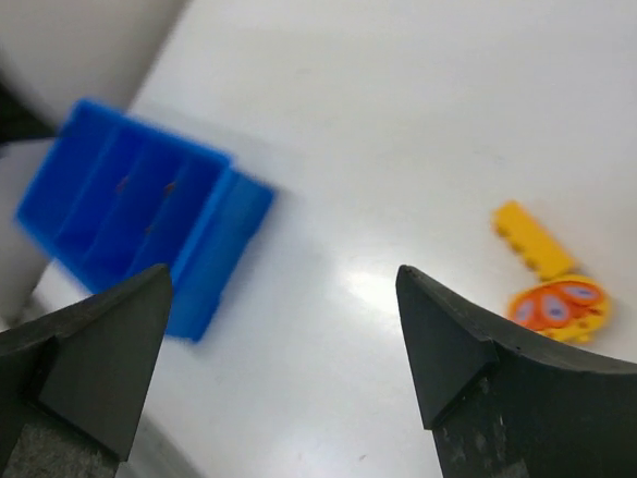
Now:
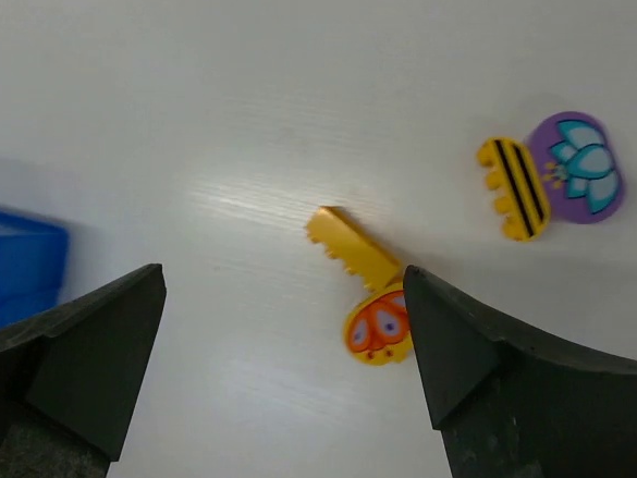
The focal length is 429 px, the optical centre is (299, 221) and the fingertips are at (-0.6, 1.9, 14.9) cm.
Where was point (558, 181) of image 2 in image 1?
out of view
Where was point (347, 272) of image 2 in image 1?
[523, 257]
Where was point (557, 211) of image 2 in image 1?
out of view
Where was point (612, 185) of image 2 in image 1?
out of view
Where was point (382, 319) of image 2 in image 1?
[549, 304]
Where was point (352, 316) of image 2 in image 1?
[518, 295]
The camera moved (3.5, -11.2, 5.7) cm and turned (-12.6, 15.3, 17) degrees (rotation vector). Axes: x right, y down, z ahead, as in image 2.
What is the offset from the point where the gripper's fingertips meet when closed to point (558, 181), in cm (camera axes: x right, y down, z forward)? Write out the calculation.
In image 1: out of view, so can't triangulate
Estimated depth ~ 23.5 cm
Right of the camera ~ 14.4 cm
Down from the camera ~ -2.2 cm
Offset = (right, down, depth) - fingertips = (14.4, -2.2, 23.5) - (-0.6, 1.9, 14.9) = (15.0, -4.1, 8.6) cm
Between the fingers? no
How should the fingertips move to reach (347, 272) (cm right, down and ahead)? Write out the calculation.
In image 1: (523, 257)
Lens distortion: small
Without the rotation = (523, 257) rotated by (12.6, -15.3, -17) degrees = (384, 118)
Disparity in y = 118 - 272 = -154 px
Pixels from centre = 118 - 221 = -103 px
Depth = (focal length * move down - pixels from centre * move ahead) / disparity = (429 * (-11.2) - (-103) * 5.7) / (-154) = (-4804.8 - (-587.1)) / (-154) = -4217.7 / (-154) = 27.4 cm
Right of the camera = (x - centre x) * depth / focal length = (347 - 299) * 27.4 / 429 = 3.1 cm
Down from the camera = (y - centre y) * depth / focal length = (272 - 221) * 27.4 / 429 = 3.3 cm
Offset = (right, down, depth) - fingertips = (3.1, 3.3, 27.4) - (-0.6, 1.9, 14.9) = (3.7, 1.4, 12.5) cm
Between the fingers? no
